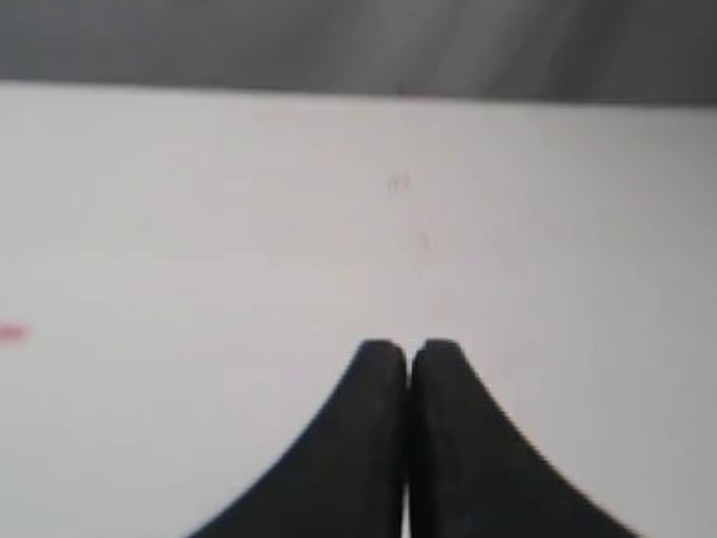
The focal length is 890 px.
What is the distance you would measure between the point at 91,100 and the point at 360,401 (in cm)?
61.1

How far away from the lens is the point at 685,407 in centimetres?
41.4

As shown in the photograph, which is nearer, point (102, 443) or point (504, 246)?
point (102, 443)

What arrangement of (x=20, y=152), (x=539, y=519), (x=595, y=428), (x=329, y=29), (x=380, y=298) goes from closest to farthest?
1. (x=539, y=519)
2. (x=595, y=428)
3. (x=380, y=298)
4. (x=20, y=152)
5. (x=329, y=29)

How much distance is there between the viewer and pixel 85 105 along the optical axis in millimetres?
653

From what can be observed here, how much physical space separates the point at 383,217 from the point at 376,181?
1.82 inches

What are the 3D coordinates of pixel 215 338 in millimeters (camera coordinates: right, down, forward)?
(-69, 33, 441)

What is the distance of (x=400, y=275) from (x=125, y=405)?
0.16 meters

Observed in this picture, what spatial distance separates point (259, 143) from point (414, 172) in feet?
0.37

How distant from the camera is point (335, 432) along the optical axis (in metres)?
0.09

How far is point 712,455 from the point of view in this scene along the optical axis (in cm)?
39.0

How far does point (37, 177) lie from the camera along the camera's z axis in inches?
22.17

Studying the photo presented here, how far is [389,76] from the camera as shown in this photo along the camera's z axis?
0.98 m

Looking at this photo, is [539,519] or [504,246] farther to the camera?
[504,246]

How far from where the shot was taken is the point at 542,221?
0.55 metres

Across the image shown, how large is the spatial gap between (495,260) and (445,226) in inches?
1.75

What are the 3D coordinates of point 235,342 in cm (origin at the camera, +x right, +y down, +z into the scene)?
(-5.9, 3.5, 44.0)

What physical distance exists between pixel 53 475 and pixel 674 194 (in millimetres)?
416

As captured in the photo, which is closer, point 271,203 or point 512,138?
point 271,203

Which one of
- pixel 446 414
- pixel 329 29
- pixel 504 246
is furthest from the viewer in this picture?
pixel 329 29

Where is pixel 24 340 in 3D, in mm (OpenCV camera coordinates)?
(-157, 33, 434)

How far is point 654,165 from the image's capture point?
61.7cm

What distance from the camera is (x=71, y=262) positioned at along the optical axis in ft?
1.60
